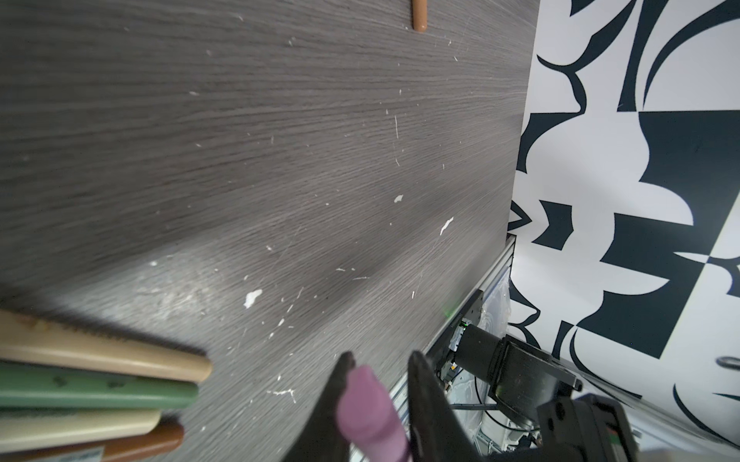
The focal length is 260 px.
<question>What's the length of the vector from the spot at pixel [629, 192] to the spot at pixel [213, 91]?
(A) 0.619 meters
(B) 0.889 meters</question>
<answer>(A) 0.619 meters</answer>
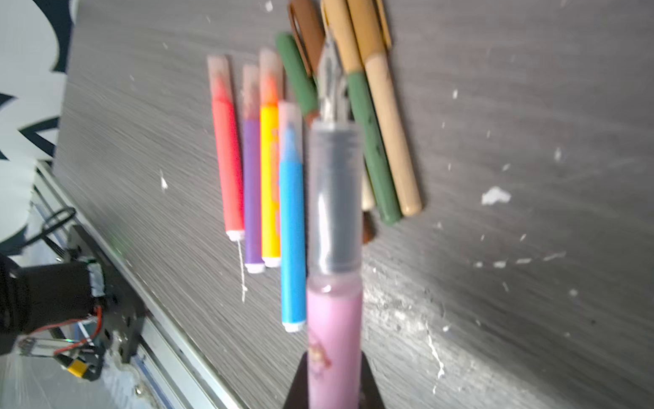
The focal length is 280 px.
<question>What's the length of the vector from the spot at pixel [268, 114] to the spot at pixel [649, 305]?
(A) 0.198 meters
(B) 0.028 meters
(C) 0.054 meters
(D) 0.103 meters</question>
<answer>(A) 0.198 meters</answer>
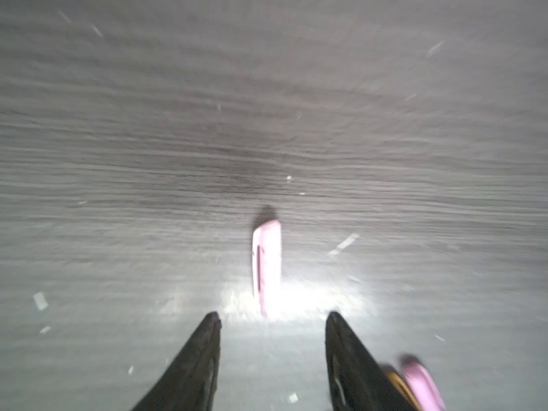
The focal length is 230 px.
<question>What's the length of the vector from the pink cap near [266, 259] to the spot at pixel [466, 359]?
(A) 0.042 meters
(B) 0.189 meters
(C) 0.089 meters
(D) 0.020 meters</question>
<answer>(B) 0.189 meters</answer>
